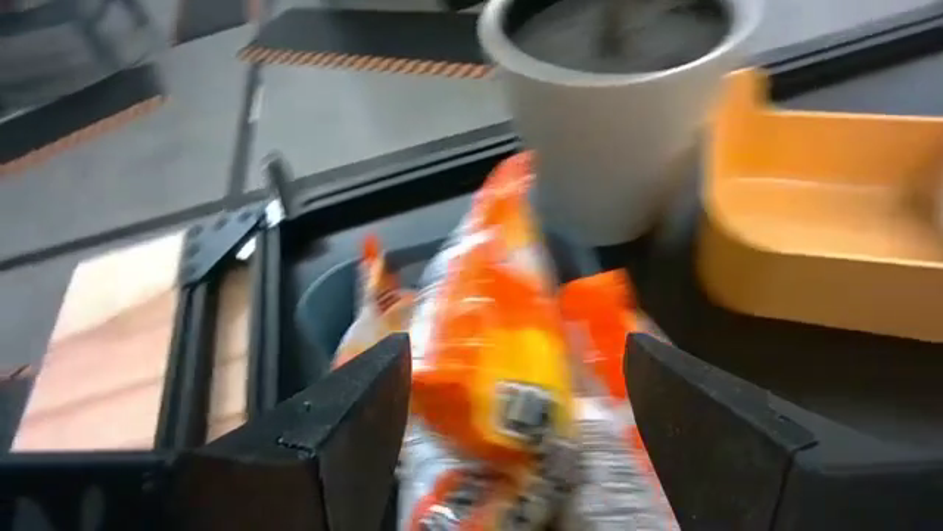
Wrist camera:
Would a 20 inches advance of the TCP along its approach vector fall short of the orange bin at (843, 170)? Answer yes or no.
No
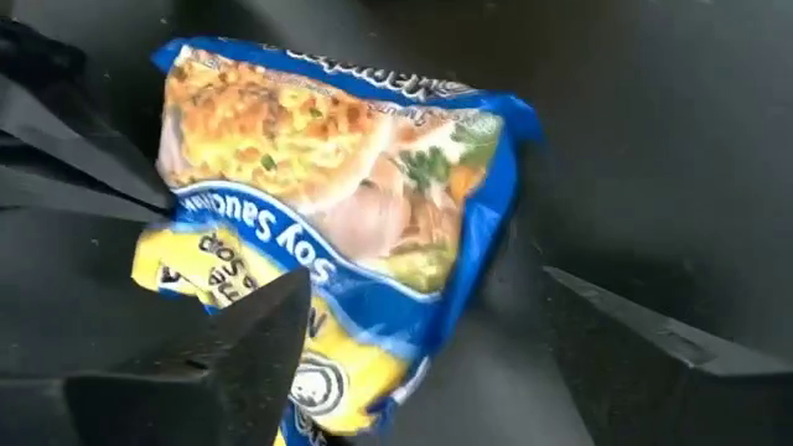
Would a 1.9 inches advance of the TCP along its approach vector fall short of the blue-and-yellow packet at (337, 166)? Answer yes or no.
No
